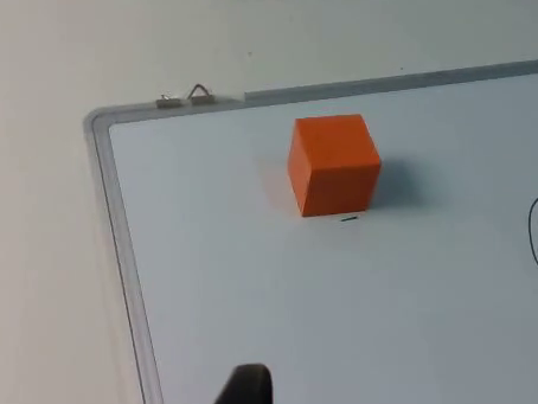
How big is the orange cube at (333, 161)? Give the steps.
Physical size ≈ 6.7 cm
Edges: (329, 117), (338, 212)
Apparent size = √((338 - 329)² + (212 - 117)²) = 95 px
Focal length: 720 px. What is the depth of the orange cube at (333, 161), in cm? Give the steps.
Distance = focal length × physical size / apparent size = 720 × 6.7 / 95 = 50.8 cm
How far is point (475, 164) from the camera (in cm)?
56.6
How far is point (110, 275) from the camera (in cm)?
46.0
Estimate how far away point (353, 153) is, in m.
0.479
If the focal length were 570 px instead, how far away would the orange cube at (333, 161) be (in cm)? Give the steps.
Distance = focal length × physical size / apparent size = 570 × 6.7 / 95 = 40.2 cm
